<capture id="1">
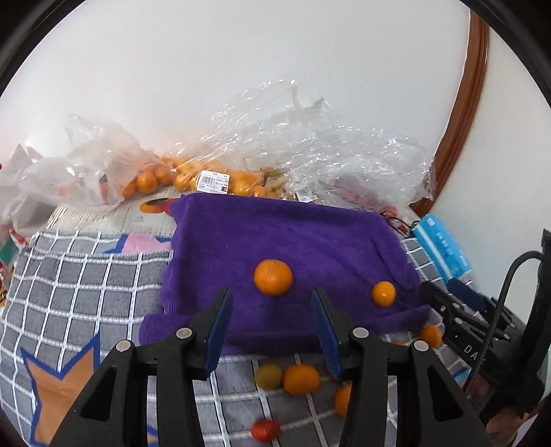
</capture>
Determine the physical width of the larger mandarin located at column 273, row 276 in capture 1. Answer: About 43 mm
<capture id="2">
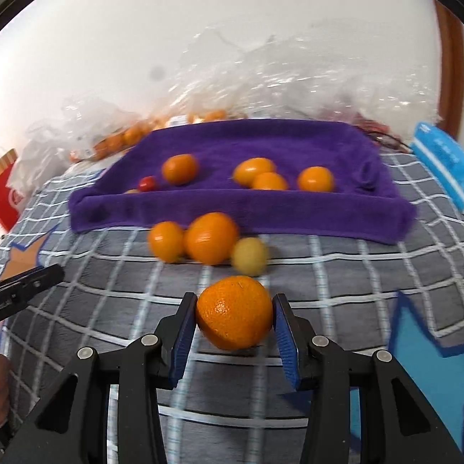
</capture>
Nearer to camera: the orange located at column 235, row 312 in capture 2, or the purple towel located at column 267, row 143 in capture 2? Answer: The orange
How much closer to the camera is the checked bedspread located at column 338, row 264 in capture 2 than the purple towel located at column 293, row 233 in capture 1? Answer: 163 mm
